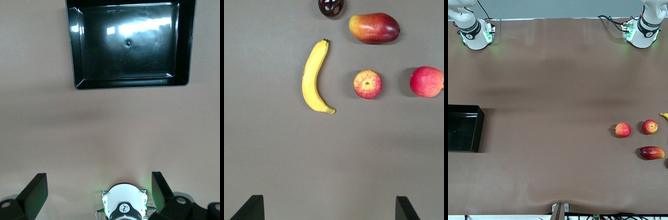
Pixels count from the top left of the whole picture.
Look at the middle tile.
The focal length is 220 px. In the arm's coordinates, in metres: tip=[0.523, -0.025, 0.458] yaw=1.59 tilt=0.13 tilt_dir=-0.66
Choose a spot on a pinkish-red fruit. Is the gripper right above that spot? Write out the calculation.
Pinkish-red fruit: pixel (427, 81)
Going straight down, the gripper lands at: (353, 113)
Offset right in the image ≈ 0.174 m
Offset up in the image ≈ 0.085 m
Image right, in the arm's axes = (cos(yaw), sin(yaw)) = (cos(1.59), sin(1.59)) = (-0.019, 1.000)
Image up, in the arm's axes = (-sin(yaw), cos(yaw)) = (-1.000, -0.019)
Move = offset right · image right + offset up · image up = 0.174 · (-0.019, 1.000) + 0.085 · (-1.000, -0.019) = (-0.088, 0.172) m
Goal = tip + move = (0.523, -0.025) + (-0.088, 0.172) = (0.435, 0.147) m
Length of the move = √((-0.088)² + 0.172²) = 0.193 m
Lined up (within 0.02 m)? 0.193 ≥ 0.02, so no
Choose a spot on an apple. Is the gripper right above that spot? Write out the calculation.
Apple: pixel (368, 85)
Going straight down, the gripper lands at: (353, 113)
Offset right in the image ≈ 0.040 m
Offset up in the image ≈ 0.079 m
Image right, in the arm's axes = (cos(yaw), sin(yaw)) = (cos(1.59), sin(1.59)) = (-0.019, 1.000)
Image up, in the arm's axes = (-sin(yaw), cos(yaw)) = (-1.000, -0.019)
Move = offset right · image right + offset up · image up = 0.040 · (-0.019, 1.000) + 0.079 · (-1.000, -0.019) = (-0.080, 0.038) m
Goal = tip + move = (0.523, -0.025) + (-0.080, 0.038) = (0.443, 0.013) m
Length of the move = √((-0.080)² + 0.038²) = 0.089 m
Lined up (within 0.02 m)? 0.089 ≥ 0.02, so no
